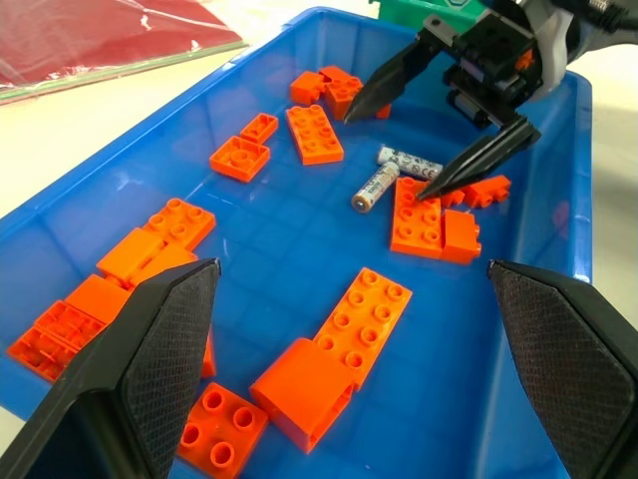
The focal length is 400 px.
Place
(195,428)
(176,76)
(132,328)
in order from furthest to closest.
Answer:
(176,76)
(195,428)
(132,328)

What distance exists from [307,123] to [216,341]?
0.591 ft

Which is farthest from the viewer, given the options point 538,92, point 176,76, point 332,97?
point 176,76

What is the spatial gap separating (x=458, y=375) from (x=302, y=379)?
0.273 feet

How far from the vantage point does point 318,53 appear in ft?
1.17

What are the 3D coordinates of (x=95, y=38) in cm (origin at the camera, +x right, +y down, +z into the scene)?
(-20.9, -19.1, 36.3)

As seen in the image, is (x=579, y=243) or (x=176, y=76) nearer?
(x=579, y=243)

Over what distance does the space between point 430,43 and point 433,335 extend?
0.612 ft

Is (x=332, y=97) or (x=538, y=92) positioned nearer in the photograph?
(x=538, y=92)

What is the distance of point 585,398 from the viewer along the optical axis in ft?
0.21

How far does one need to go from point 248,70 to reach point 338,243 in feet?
0.45

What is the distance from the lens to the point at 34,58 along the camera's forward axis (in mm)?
334

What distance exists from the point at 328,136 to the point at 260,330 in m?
0.16

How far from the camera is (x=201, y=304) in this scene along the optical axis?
8.7 centimetres

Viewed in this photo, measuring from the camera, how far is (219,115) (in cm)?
25.9

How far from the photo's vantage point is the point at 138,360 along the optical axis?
0.06 metres

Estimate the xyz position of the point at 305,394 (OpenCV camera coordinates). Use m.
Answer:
(-0.005, 0.060, 0.154)

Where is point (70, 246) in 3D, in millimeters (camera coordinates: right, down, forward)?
(-120, 3, 188)

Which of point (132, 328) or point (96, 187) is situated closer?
point (132, 328)

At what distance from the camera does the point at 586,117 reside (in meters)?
0.25

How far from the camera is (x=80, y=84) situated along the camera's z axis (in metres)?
0.35

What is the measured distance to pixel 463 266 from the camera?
0.23 m

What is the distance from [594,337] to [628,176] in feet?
1.07
